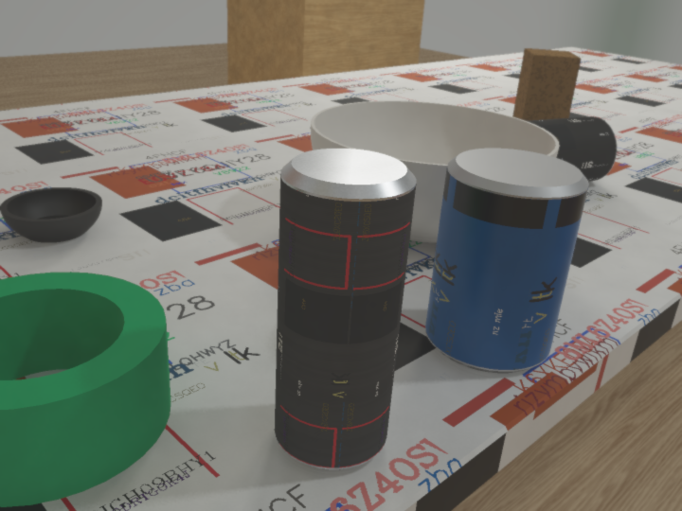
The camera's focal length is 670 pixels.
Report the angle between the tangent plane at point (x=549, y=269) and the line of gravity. approx. 0 degrees
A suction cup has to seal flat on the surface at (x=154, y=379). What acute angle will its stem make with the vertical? approx. 90 degrees
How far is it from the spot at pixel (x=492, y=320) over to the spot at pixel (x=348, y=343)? approx. 119 millimeters
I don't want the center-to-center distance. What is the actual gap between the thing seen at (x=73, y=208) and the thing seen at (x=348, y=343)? approx. 241 millimeters
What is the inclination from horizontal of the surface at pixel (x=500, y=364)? approx. 89 degrees
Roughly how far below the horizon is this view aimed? approx. 25 degrees
